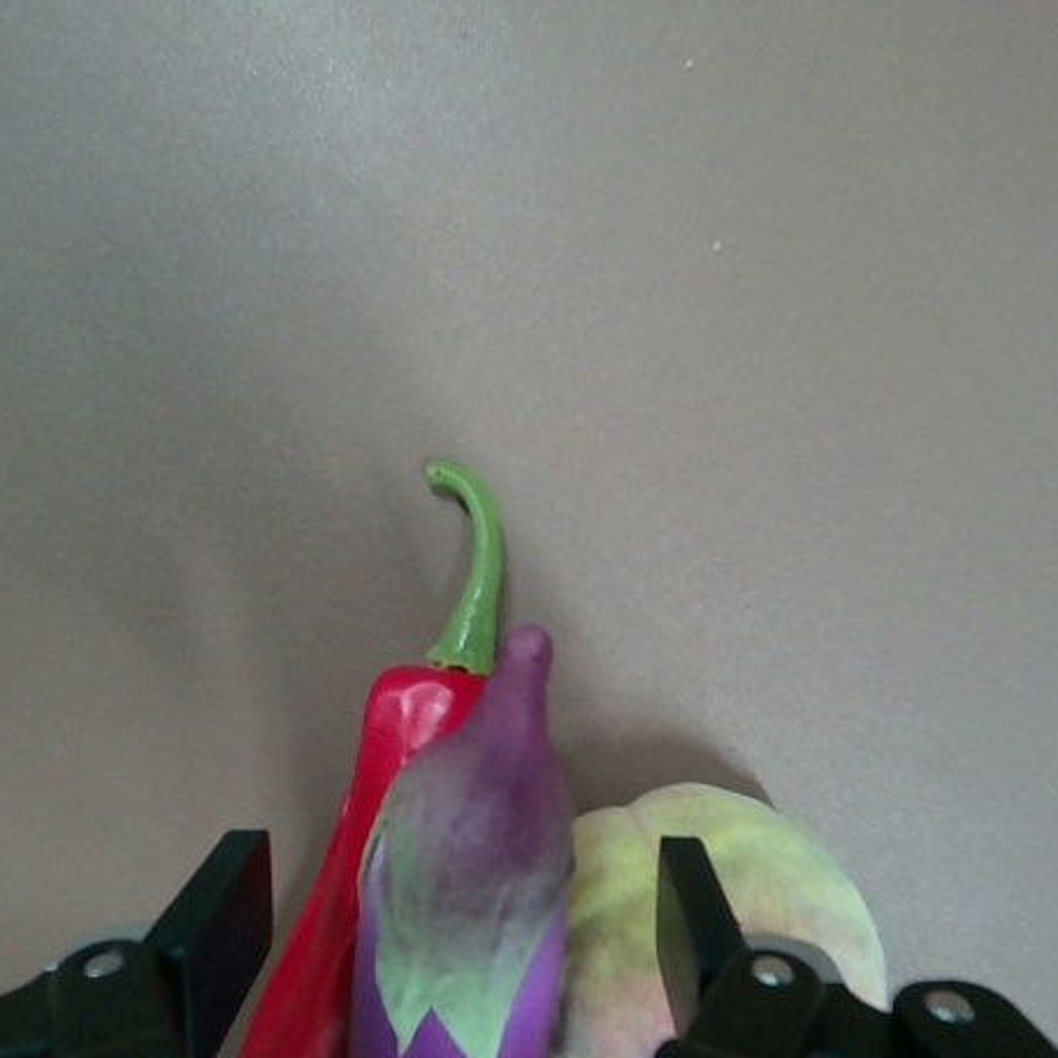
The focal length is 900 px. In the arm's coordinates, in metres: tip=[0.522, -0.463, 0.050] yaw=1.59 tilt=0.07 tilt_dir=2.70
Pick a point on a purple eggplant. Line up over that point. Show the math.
Purple eggplant: at (467, 906)
Where the gripper would land: (463, 906)
Offset right in the picture ~ 0.001 m
Offset up in the picture ~ 0.012 m
Picture right, in the arm's axes = (cos(yaw), sin(yaw)) = (cos(1.59), sin(1.59)) = (-0.019, 1.000)
Picture up, in the arm's axes = (-sin(yaw), cos(yaw)) = (-1.000, -0.019)
Move = offset right * picture right + offset up * picture up = 0.001 * (-0.019, 1.000) + 0.012 * (-1.000, -0.019) = (-0.012, 0.001) m
New position = tip + move = (0.522, -0.463) + (-0.012, 0.001) = (0.510, -0.462) m
Distance to move = sqrt((-0.012)**2 + 0.001**2) = 0.012 m
Lined up before the move (within 0.02 m)? 0.012 < 0.02, so yes
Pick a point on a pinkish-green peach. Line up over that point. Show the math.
Pinkish-green peach: at (792, 894)
Where the gripper would land: (463, 906)
Offset right in the picture ~ 0.059 m
Offset up in the picture ~ 0.002 m
Picture right, in the arm's axes = (cos(yaw), sin(yaw)) = (cos(1.59), sin(1.59)) = (-0.019, 1.000)
Picture up, in the arm's axes = (-sin(yaw), cos(yaw)) = (-1.000, -0.019)
Move = offset right * picture right + offset up * picture up = 0.059 * (-0.019, 1.000) + 0.002 * (-1.000, -0.019) = (-0.003, 0.059) m
New position = tip + move = (0.522, -0.463) + (-0.003, 0.059) = (0.519, -0.404) m
Distance to move = sqrt((-0.003)**2 + 0.059**2) = 0.059 m
Lined up before the move (within 0.02 m)? 0.059 >= 0.02, so no
